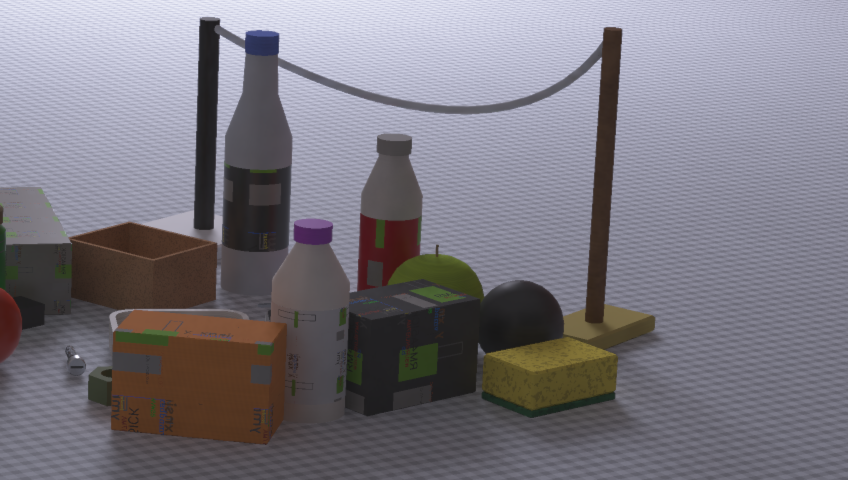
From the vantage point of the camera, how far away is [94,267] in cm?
252.8

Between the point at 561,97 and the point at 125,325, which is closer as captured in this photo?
the point at 125,325

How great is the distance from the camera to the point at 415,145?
125.84 inches

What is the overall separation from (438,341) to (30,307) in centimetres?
37.5

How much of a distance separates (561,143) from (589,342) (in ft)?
2.68

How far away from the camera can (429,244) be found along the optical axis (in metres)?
2.79

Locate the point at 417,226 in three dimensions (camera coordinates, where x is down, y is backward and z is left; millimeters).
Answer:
(-12, -2487, 6)

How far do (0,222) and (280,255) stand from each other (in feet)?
1.00

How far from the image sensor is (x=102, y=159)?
3.06m

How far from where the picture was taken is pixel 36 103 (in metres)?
3.31

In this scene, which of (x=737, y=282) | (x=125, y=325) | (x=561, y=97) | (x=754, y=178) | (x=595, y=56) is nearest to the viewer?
(x=125, y=325)

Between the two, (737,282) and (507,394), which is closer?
(507,394)

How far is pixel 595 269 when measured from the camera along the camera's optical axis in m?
2.48

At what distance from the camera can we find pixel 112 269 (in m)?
2.52

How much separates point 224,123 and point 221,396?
43.37 inches

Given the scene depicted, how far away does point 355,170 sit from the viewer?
306.8 centimetres

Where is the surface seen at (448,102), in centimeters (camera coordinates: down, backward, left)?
(-16.2, -342.5, -2.9)
